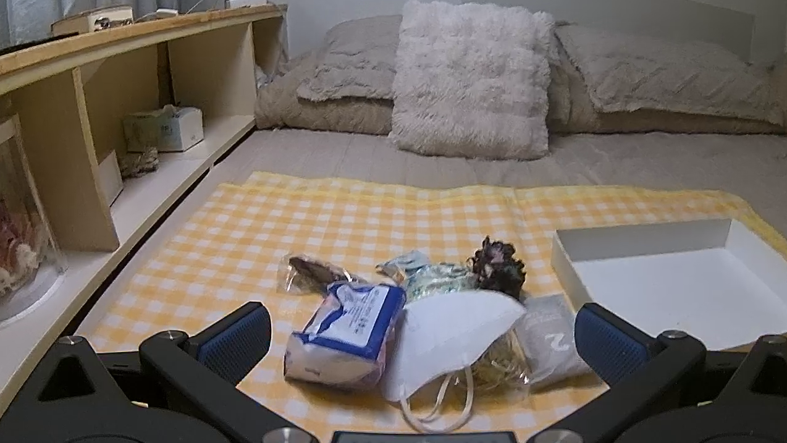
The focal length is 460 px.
If only the left half of the picture were blacked out, would the empty white tray at (690, 292) be mostly blacked out too? Return JSON.
Answer: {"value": "no"}
Would pulling the dark scrunchie at (498, 274) toward the blue tissue pack at (347, 332) mean dragging it to the right in the image? Return JSON.
Answer: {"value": "no"}
